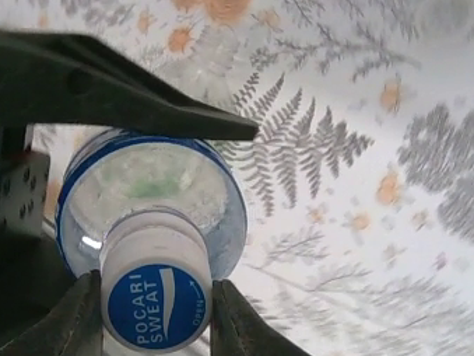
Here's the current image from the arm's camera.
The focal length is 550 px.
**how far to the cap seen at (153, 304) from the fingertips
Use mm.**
31 millimeters.

